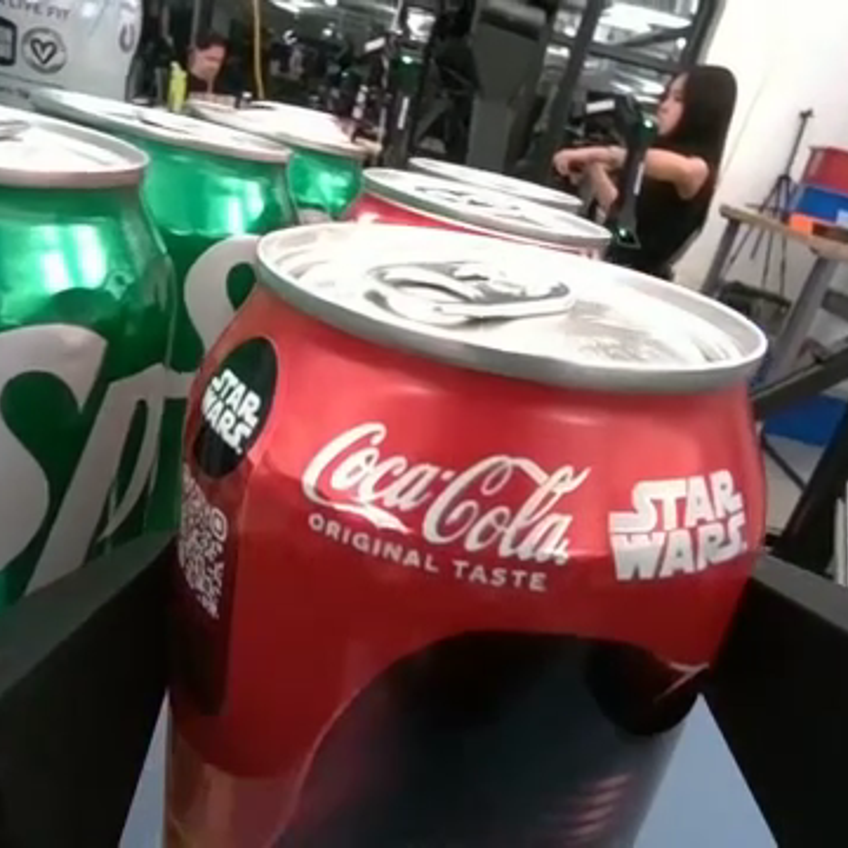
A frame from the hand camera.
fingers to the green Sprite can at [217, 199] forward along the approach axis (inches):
2
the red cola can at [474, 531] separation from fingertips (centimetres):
4
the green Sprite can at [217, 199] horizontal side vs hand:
left
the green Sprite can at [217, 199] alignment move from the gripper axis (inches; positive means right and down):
-1, -2
